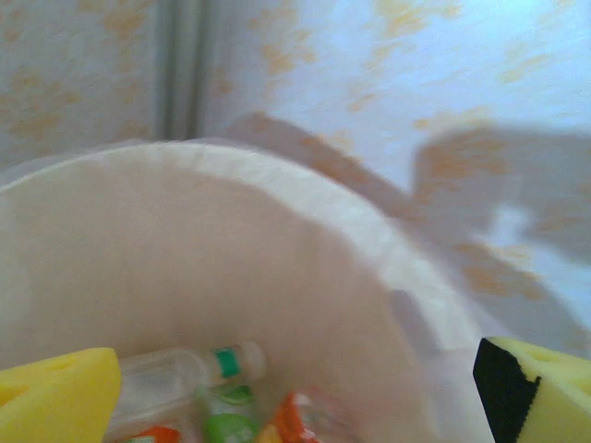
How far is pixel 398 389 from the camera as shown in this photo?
0.735ft

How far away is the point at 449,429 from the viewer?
184 millimetres

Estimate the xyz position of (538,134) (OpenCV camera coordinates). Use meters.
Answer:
(0.137, -0.049, 0.199)

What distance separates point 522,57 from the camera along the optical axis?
186 millimetres

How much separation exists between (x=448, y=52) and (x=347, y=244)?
5.07 inches

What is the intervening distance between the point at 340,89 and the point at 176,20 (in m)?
0.132

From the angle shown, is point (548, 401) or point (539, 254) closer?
point (548, 401)

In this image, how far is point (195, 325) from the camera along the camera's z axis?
0.329 m

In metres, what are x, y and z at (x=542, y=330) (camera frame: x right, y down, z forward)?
(0.177, 0.077, 0.253)

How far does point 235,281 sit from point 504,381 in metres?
0.233

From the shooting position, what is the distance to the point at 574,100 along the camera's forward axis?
7.20 inches

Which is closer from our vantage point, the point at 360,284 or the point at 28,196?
the point at 28,196

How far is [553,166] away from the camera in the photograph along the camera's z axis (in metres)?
0.202

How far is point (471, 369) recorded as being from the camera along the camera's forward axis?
0.183m

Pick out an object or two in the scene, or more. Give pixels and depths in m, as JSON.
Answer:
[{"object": "bin", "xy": [305, 198], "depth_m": 0.238}]

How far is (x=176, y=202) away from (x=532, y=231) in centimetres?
22.6

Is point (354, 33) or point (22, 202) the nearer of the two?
point (22, 202)

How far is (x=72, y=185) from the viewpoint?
19.1 centimetres
